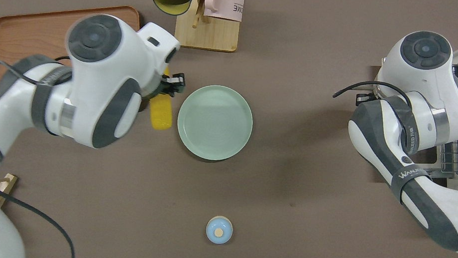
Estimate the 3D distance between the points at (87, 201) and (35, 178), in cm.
14.3
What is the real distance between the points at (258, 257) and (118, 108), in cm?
54.2
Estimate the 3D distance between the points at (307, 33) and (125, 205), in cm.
63.1
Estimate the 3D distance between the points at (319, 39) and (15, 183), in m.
0.840
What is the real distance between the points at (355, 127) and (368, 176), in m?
0.352
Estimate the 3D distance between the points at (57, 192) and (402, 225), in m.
0.851
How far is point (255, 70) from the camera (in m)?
0.873
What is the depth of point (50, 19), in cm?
87.4
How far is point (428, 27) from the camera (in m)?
0.880
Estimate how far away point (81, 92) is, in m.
0.434
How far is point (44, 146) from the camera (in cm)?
84.3
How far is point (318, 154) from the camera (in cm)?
84.9
